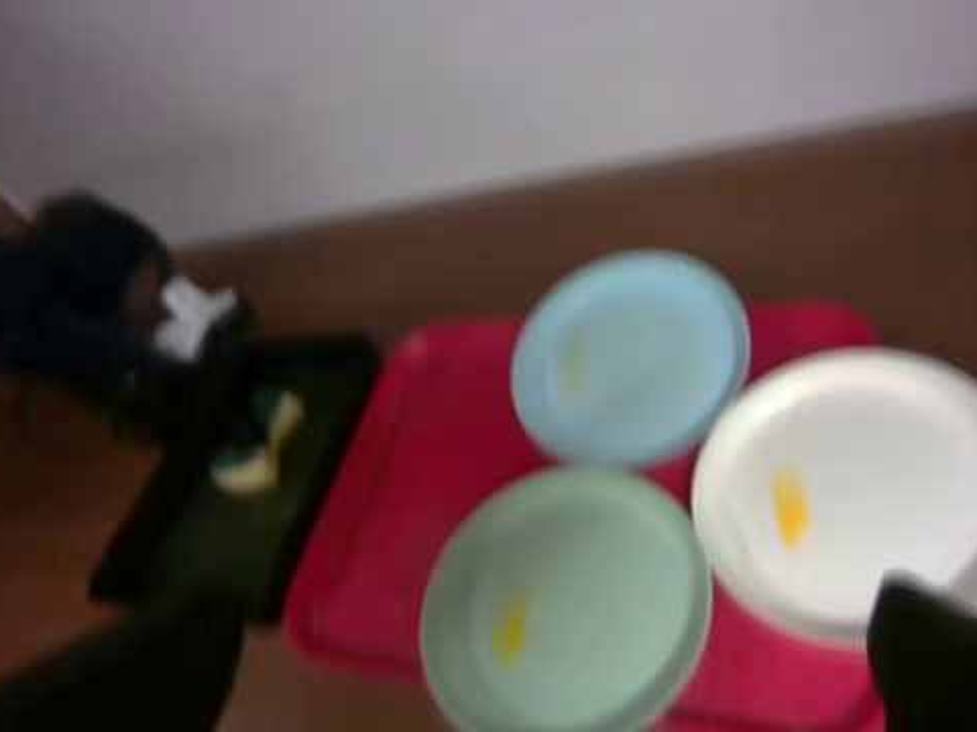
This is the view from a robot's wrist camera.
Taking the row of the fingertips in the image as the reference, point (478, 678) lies below it.
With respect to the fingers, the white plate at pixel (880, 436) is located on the right.
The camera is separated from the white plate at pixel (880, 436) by 40.7 centimeters.
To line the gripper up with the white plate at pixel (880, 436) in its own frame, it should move 20.1 centimeters right and 13.9 centimeters down.
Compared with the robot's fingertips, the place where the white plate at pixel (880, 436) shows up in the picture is higher.
